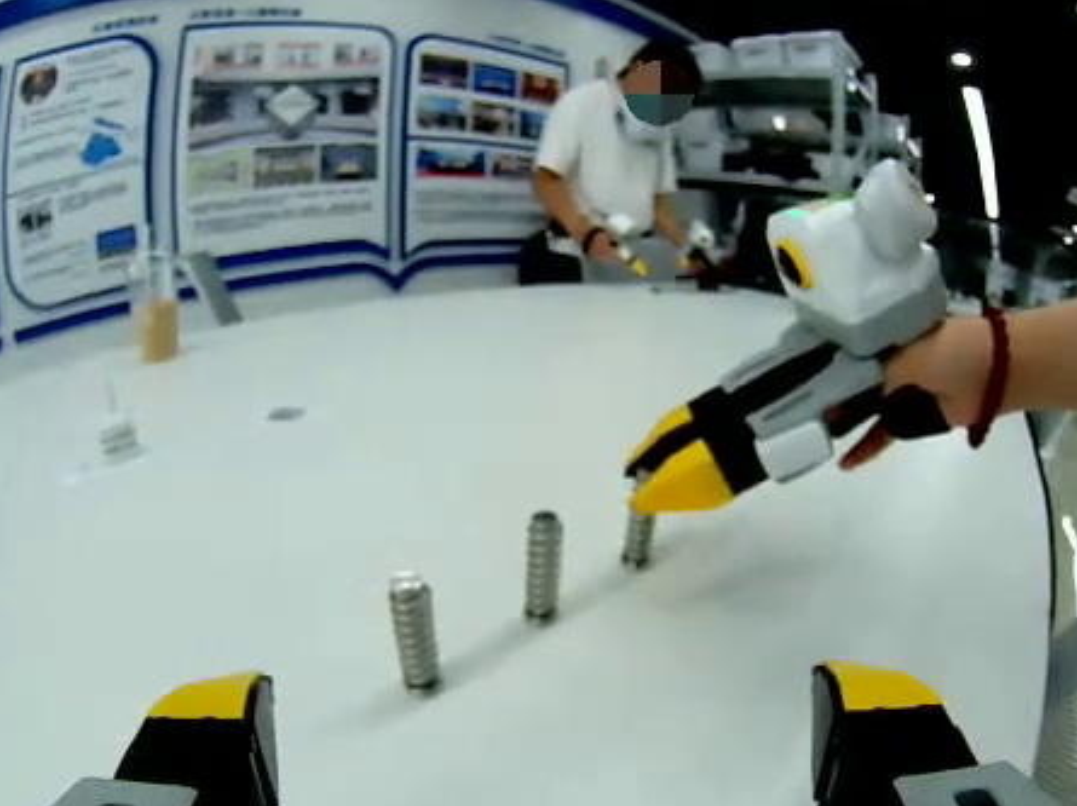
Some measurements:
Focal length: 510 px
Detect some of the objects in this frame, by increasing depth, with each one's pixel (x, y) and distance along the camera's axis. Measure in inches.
1. metal spring: [410, 599]; 6.7 in
2. metal spring: [545, 531]; 8.5 in
3. metal spring: [637, 548]; 10.8 in
4. white storage bin: [807, 52]; 63.7 in
5. white storage bin: [768, 54]; 70.5 in
6. white storage bin: [712, 56]; 78.9 in
7. white storage bin: [705, 156]; 89.3 in
8. white storage bin: [700, 124]; 91.3 in
9. metal shelf rack: [855, 136]; 95.1 in

